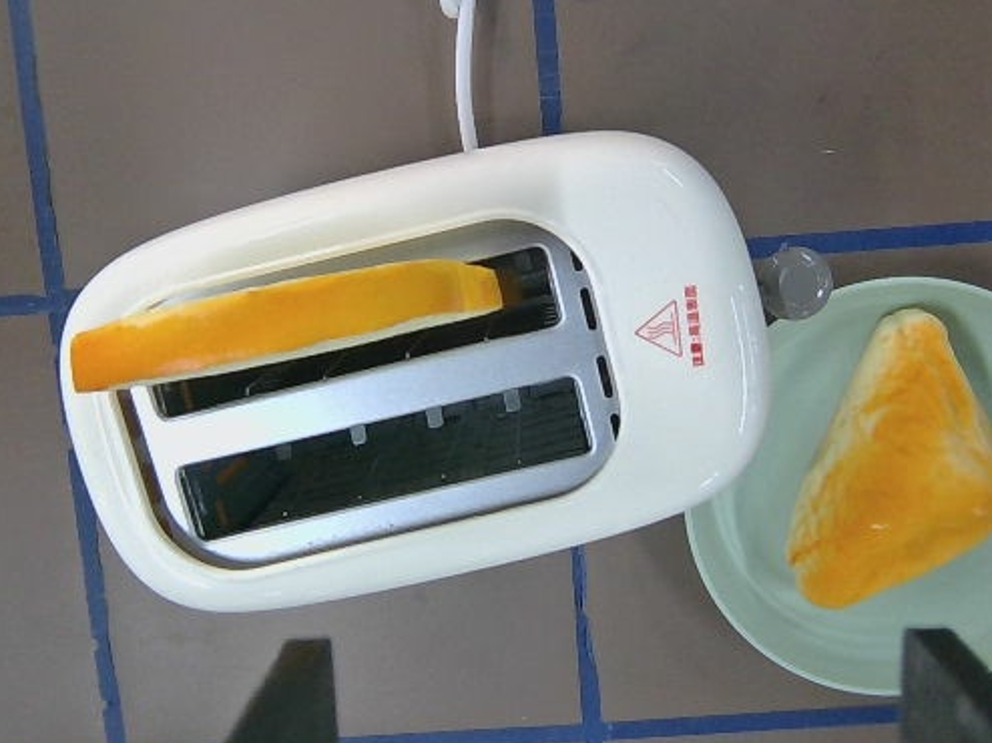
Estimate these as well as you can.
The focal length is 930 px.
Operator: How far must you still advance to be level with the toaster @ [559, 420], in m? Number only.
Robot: 0.171
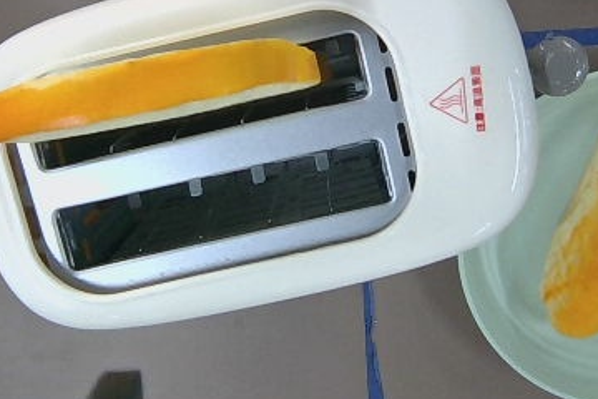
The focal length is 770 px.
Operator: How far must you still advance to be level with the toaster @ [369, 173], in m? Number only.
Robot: 0.166
